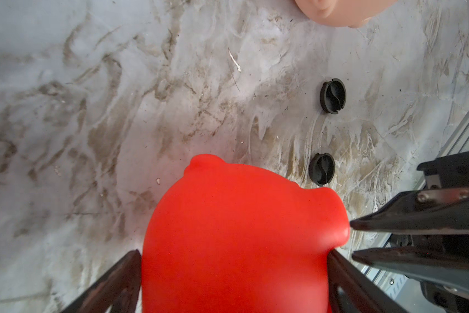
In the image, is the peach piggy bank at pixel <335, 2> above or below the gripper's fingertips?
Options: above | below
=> above
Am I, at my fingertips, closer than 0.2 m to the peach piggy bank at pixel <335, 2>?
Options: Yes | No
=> Yes
